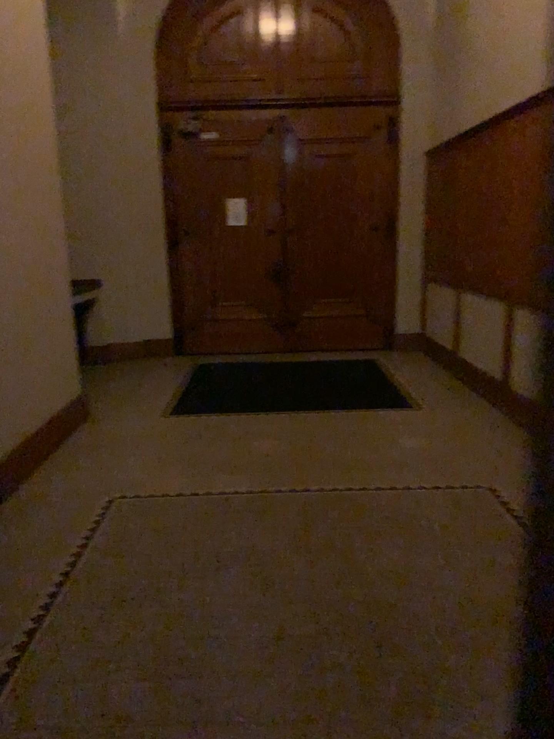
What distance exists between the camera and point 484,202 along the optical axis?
15.4ft

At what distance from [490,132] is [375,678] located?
157 inches

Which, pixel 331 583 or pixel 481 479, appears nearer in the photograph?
pixel 331 583

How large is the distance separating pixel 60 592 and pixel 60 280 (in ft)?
9.69

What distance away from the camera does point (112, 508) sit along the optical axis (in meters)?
3.25

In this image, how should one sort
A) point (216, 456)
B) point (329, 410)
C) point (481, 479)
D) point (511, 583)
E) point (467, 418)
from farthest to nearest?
point (329, 410), point (467, 418), point (216, 456), point (481, 479), point (511, 583)

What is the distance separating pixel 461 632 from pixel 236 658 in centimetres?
80

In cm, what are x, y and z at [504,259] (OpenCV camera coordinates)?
(167, -74, 446)

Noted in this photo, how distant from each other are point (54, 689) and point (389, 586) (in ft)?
4.22

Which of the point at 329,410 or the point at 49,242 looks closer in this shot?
the point at 49,242

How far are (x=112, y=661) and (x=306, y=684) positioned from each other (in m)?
0.66

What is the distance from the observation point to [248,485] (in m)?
3.52

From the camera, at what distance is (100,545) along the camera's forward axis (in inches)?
113

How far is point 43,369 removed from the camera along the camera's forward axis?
4340 mm

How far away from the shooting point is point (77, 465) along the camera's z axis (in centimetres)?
388

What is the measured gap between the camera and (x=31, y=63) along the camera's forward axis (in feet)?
13.8

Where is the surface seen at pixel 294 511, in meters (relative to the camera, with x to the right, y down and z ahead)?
(0.10, 0.77, 3.17)

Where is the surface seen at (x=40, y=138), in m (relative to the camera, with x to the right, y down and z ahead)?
(-1.71, -1.62, 4.47)

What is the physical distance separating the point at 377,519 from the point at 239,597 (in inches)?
35.8

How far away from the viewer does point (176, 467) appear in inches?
150

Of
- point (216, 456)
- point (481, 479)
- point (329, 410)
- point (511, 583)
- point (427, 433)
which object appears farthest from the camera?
point (329, 410)

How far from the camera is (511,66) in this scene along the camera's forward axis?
4.30 metres

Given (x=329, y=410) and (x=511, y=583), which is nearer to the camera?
(x=511, y=583)
